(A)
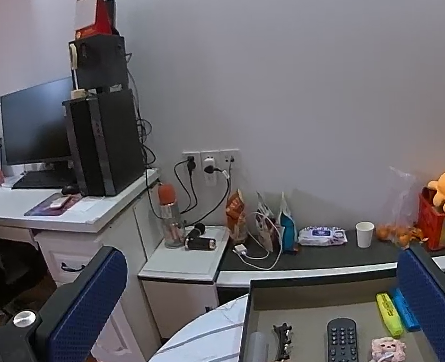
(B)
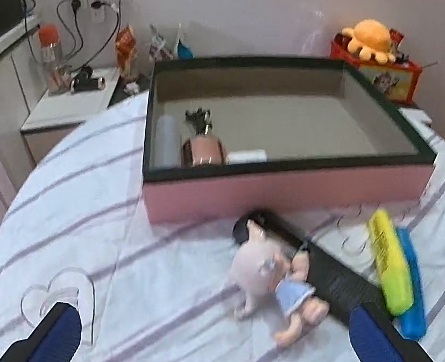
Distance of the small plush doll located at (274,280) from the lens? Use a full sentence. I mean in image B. The picture puts the small plush doll located at (274,280) at a depth of 21.2 cm.
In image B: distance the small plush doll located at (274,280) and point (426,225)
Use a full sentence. From the small plush doll located at (274,280) to point (426,225) it is 18.5 cm.
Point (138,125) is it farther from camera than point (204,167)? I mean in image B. Yep.
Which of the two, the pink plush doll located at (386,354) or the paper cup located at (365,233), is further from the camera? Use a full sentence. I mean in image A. Between the pink plush doll located at (386,354) and the paper cup located at (365,233), the object deeper in the scene is the paper cup.
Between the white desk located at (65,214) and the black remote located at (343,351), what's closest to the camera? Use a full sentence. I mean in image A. Looking at the white desk located at (65,214) and the black remote located at (343,351), what sits nearer the lens is the black remote.
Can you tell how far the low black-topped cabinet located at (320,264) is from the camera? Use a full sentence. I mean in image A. Looking through the camera, the low black-topped cabinet located at (320,264) is about 114.7 cm away.
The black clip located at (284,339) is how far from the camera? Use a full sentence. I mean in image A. The black clip located at (284,339) has a depth from the camera of 45.1 cm.
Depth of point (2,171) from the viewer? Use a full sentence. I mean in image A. The picture puts point (2,171) at a depth of 162.2 cm.
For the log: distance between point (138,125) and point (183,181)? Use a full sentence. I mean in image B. The Euclidean distance from point (138,125) to point (183,181) measures 17.3 cm.
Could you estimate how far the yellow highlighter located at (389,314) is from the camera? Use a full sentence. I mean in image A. The depth at the yellow highlighter located at (389,314) is 44.4 cm.
